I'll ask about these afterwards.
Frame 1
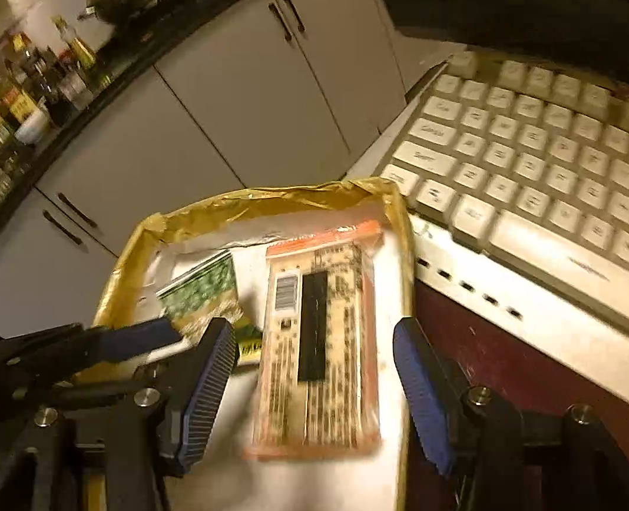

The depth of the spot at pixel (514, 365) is 150 millimeters.
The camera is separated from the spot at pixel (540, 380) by 140 millimeters.
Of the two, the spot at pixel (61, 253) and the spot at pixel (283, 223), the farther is the spot at pixel (61, 253).
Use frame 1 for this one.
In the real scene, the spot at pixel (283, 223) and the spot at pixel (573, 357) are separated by 178 millimeters, point to point.
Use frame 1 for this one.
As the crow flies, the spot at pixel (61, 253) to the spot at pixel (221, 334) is 838 millimeters.
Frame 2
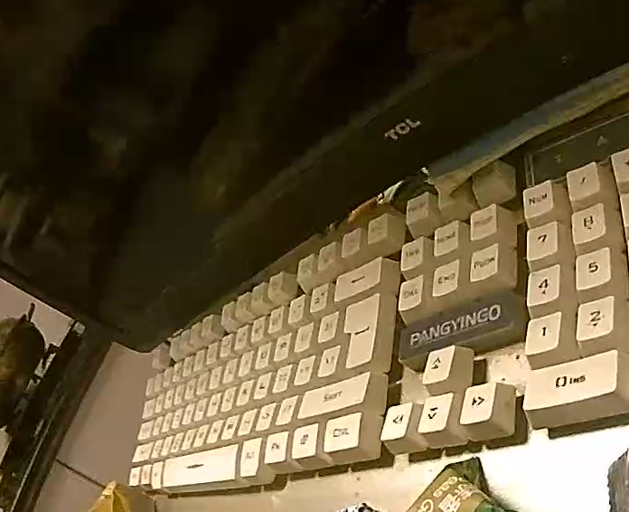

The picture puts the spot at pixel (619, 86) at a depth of 196 millimeters.
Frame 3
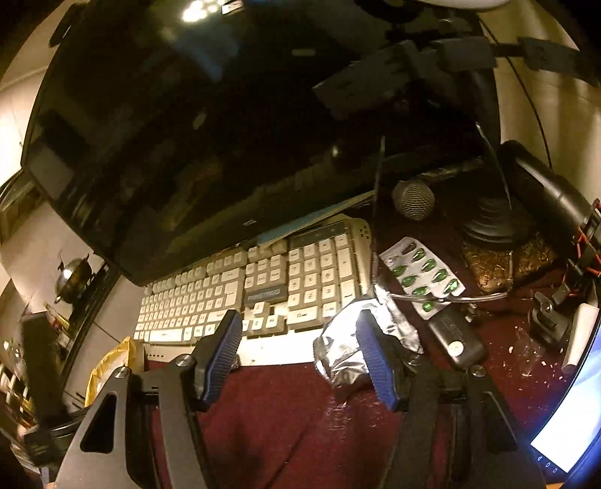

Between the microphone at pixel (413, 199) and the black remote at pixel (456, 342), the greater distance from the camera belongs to the microphone.
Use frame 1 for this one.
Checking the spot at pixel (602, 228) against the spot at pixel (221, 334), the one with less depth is the spot at pixel (221, 334).
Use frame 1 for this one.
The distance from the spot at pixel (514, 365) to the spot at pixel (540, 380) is 16 millimeters.
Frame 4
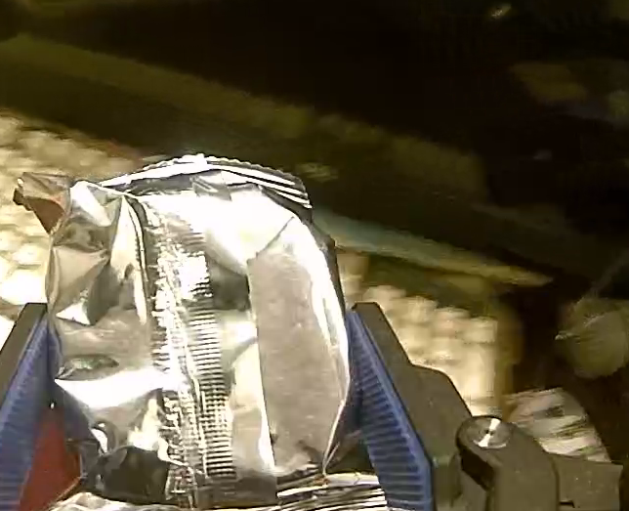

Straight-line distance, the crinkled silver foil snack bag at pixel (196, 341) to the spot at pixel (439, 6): 232 millimeters.
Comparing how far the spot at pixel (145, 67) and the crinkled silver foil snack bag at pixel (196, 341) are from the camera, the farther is the spot at pixel (145, 67).
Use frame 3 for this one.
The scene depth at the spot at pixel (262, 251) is 295 millimeters.
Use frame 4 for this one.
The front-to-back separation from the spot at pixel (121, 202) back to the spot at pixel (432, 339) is 192 millimeters.
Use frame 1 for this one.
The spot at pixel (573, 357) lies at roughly 136 millimeters from the camera.
